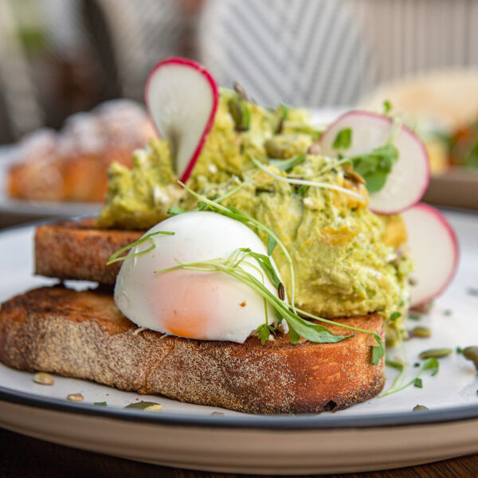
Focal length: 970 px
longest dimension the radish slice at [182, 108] 2.0 in.
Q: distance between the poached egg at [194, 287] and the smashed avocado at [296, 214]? roughly 2.0 in
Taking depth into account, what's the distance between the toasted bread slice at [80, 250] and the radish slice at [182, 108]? About 2.9 in apart.
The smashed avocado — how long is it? Probably 4.4 in.
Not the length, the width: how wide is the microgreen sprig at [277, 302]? About 0.8 in, judging by the image.
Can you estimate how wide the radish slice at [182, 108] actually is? It's about 1.1 in across.
